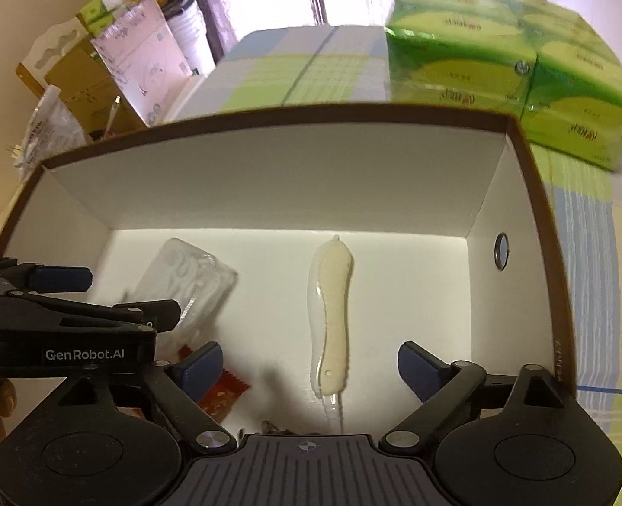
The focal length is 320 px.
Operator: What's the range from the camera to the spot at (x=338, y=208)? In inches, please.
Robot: 8.6 in
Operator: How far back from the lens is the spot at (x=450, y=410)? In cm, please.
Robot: 6.5 cm
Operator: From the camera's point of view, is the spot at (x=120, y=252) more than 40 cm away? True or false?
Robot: False
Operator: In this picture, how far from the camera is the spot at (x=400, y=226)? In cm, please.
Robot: 22.7 cm
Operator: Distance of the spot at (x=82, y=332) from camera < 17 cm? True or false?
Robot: True
